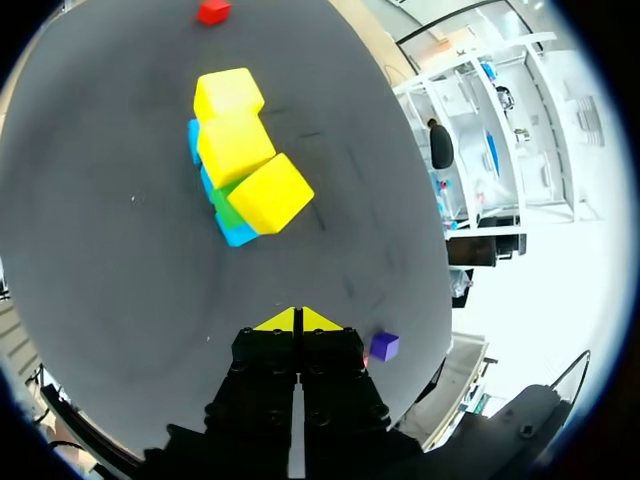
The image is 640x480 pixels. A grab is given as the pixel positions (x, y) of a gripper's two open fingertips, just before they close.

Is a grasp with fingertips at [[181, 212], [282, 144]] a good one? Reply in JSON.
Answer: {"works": true}

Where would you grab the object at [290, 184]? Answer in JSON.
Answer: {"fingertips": [[173, 183], [275, 144]]}

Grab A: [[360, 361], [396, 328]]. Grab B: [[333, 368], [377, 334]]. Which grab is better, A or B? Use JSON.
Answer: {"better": "A", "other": "finger_hits_object"}

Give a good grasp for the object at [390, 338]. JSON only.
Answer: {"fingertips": [[379, 363], [381, 323]]}

